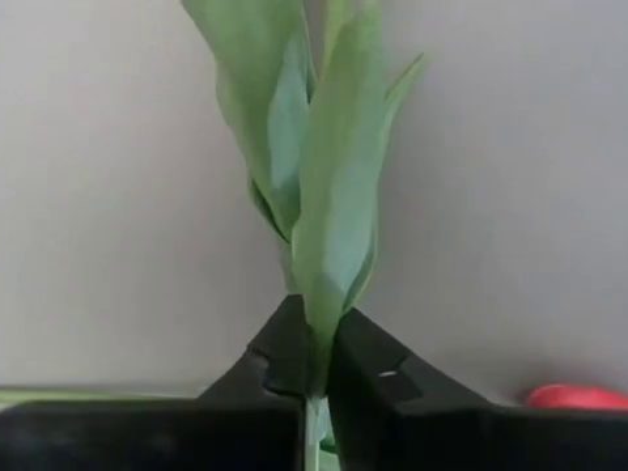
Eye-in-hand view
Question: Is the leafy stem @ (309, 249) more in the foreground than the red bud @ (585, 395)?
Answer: yes

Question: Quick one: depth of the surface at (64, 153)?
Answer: 114 millimetres

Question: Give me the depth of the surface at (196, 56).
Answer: 104 millimetres

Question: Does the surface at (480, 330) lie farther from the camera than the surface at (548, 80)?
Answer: yes

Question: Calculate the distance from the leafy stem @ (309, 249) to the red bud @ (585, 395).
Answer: 99 millimetres

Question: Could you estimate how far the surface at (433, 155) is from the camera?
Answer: 111 millimetres

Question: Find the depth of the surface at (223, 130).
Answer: 110 millimetres

